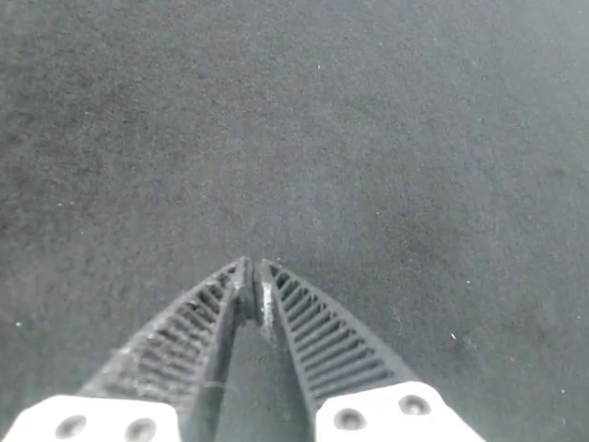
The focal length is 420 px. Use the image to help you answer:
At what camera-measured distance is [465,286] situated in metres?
0.191

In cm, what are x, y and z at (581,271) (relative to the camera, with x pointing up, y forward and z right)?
(-2.5, 21.1, 14.2)

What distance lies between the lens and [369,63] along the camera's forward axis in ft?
0.735

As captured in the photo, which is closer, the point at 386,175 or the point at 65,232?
the point at 65,232

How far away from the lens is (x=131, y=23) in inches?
7.64

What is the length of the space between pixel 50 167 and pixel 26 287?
47 millimetres

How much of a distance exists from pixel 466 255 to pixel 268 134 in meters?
0.107

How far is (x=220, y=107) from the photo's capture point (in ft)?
0.624

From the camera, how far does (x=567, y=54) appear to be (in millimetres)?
273

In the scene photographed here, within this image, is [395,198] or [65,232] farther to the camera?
[395,198]

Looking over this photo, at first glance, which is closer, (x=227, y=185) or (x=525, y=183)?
(x=227, y=185)

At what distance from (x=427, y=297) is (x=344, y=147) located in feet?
0.255

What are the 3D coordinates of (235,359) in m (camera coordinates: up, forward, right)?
(-0.050, 0.153, -0.021)

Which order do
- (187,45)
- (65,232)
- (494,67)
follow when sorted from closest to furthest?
(65,232) < (187,45) < (494,67)

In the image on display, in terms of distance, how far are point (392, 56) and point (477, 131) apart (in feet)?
0.200

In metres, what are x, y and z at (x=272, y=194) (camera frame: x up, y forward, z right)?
(0.012, 0.182, -0.009)

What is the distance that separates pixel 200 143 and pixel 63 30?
3.13 inches

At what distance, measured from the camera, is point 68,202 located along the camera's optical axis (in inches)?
6.22

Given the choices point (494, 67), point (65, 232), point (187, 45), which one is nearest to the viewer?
point (65, 232)

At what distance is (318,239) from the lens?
180mm

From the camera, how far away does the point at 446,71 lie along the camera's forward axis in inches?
9.33

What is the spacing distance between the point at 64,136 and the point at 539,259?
22.0 cm

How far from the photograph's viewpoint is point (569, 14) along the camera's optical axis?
292 mm
